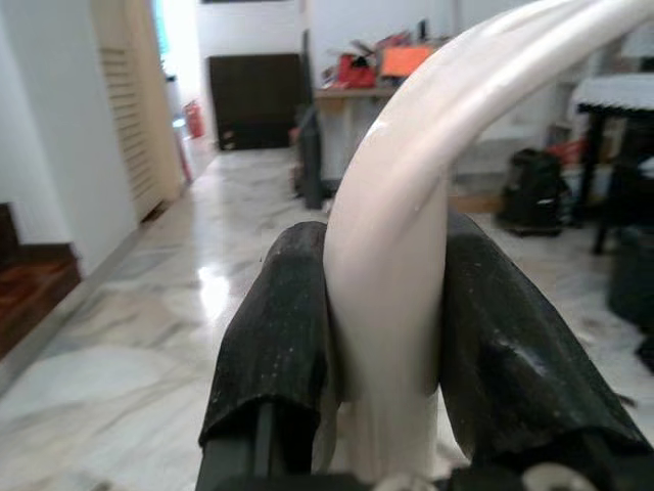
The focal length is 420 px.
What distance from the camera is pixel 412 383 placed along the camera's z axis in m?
0.07

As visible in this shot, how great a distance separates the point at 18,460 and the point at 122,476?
25.1 centimetres

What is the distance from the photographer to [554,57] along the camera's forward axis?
0.266 ft

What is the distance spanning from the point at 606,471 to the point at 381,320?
0.151 feet

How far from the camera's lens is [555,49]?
8.0 centimetres

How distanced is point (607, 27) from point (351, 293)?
0.07 m

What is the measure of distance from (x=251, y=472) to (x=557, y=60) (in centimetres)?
9.5

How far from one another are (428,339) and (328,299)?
0.02 m

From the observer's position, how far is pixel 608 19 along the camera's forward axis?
7.9cm

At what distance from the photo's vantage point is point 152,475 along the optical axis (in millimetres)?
878

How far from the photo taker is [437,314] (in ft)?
0.22

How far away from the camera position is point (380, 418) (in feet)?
0.25

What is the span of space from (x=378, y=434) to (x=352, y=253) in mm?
39

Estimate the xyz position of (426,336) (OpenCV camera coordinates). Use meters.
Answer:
(0.016, 0.016, 0.069)

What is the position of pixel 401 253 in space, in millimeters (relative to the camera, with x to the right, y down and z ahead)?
(10, 2, 60)

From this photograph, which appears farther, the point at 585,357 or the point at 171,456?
the point at 171,456

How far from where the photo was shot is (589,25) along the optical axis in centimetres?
7.9

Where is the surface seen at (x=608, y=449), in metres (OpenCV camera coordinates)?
(0.049, 0.037, 0.072)

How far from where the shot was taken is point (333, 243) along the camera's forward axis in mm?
65
